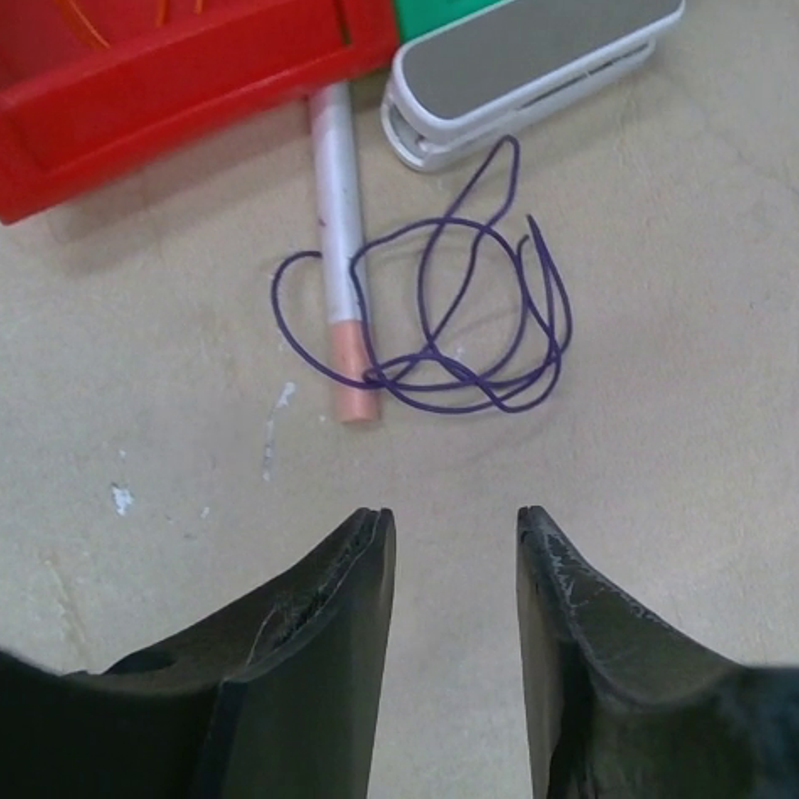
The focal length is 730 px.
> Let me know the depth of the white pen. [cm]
22.7 cm
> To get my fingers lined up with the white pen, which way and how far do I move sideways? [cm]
4.3 cm left
